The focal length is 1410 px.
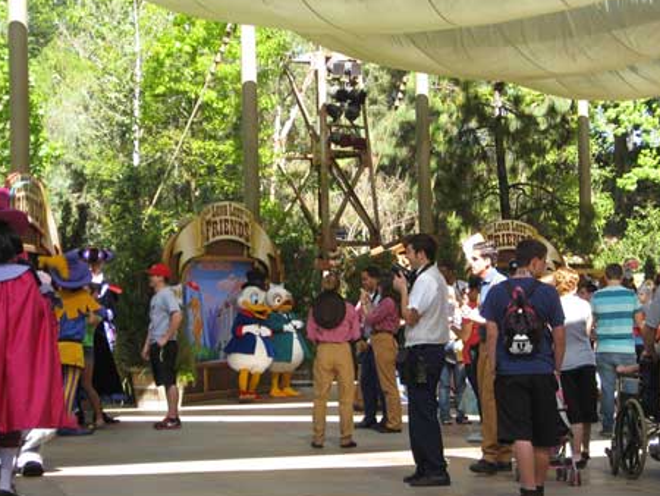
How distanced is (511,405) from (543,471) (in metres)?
0.50

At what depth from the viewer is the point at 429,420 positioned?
36.0 feet

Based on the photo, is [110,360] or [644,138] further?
[644,138]

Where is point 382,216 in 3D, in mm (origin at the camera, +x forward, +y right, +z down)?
(50048, 1847, -1118)

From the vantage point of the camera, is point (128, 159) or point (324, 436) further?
point (128, 159)

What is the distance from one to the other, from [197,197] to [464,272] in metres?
15.7

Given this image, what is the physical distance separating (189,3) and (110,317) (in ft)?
14.4

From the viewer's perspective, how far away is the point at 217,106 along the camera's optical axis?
135 feet

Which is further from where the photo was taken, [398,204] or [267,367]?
[398,204]

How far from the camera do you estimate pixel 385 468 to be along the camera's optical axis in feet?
40.5

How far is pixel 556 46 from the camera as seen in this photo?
16.5 m

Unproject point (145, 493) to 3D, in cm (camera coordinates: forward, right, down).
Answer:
(1057, -138, 184)

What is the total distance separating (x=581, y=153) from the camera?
104 ft

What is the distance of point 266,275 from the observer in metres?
22.8

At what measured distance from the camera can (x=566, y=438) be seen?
11.6 m

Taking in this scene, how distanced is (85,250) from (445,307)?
6.35 metres

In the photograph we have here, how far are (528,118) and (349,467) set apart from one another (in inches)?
986

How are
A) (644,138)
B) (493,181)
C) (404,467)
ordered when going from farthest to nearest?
(644,138), (493,181), (404,467)

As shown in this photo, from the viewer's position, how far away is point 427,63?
17096 mm

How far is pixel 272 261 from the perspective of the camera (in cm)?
2305

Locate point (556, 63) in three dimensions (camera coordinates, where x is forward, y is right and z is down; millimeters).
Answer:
(16772, 2699, -2193)

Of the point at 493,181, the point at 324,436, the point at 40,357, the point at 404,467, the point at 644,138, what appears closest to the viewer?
the point at 40,357

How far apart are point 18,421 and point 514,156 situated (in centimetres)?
2884
